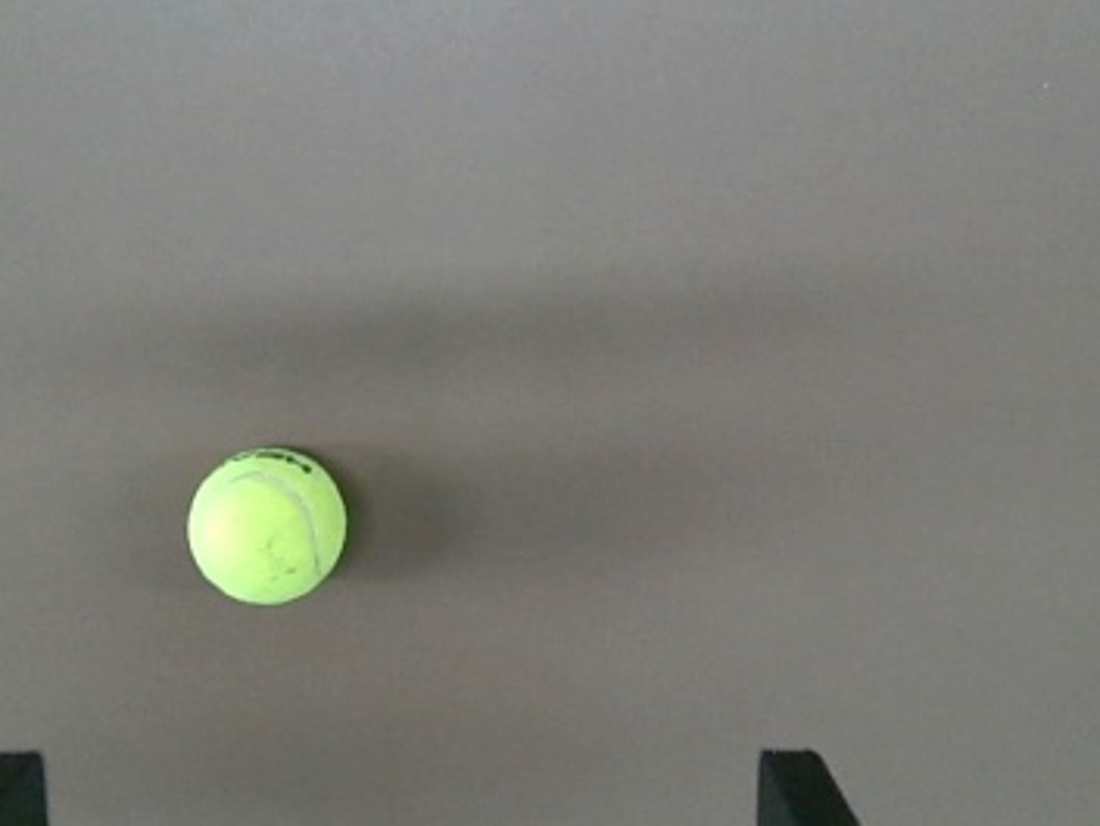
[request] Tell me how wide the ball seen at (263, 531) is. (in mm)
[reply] 66 millimetres
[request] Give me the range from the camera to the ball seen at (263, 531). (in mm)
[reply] 481 millimetres
